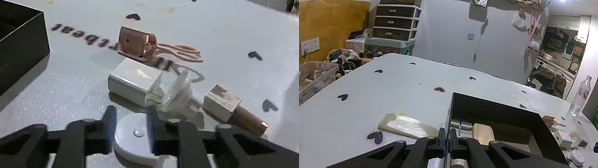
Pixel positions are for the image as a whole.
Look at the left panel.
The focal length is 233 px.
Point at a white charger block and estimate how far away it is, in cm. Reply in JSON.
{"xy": [134, 78], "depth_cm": 26.3}
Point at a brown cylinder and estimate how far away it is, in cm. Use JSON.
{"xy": [249, 119], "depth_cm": 23.1}
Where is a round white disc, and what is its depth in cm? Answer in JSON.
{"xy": [135, 148], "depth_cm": 20.2}
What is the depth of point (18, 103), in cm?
25.3
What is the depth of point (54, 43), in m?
0.35
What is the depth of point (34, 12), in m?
0.30
